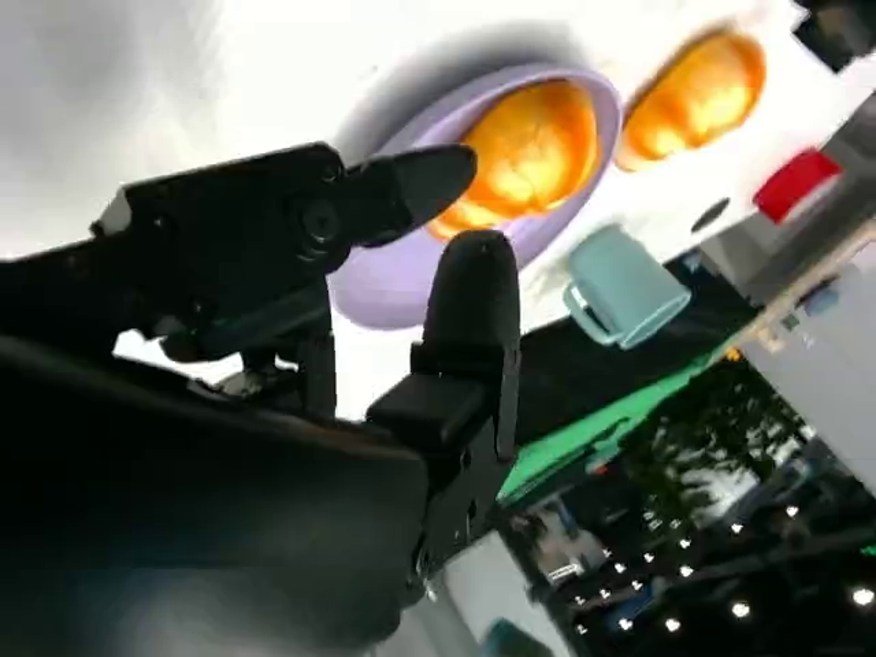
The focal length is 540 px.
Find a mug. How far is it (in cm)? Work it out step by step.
Pixel: (631, 294)
Edge pixels: (575, 248), (657, 331)
Apparent size = √((657 - 575)² + (331 - 248)²) = 117 px
True size ≈ 10.9 cm
Depth = focal length × true size / apparent size = 540 × 10.9 / 117 = 50.3 cm
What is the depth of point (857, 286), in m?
1.995
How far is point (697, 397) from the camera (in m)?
4.129
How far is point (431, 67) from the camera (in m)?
0.233
